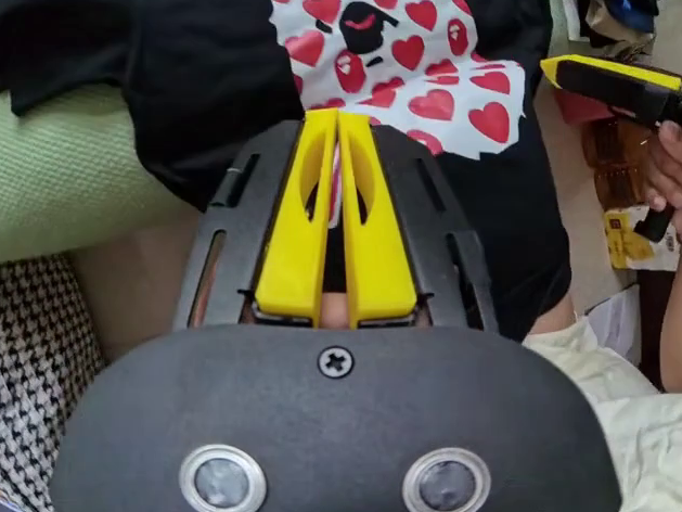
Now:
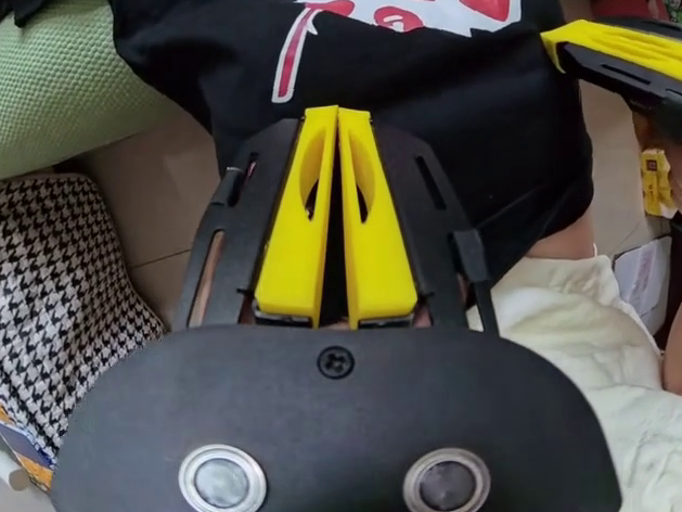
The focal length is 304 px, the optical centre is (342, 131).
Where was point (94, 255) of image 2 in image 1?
[72, 338]
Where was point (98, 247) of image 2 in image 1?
[74, 330]
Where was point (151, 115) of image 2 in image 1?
[163, 225]
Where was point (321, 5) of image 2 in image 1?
hidden
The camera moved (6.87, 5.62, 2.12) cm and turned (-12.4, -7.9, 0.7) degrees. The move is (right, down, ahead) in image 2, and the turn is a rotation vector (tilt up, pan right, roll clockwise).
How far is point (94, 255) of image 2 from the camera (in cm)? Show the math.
Match in image 1: (72, 338)
Lens distortion: too large to triangulate
Depth by eye ≈ 50.8 cm
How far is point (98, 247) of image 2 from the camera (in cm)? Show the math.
Match in image 1: (74, 330)
Lens distortion: too large to triangulate
Depth by eye ≈ 53.0 cm
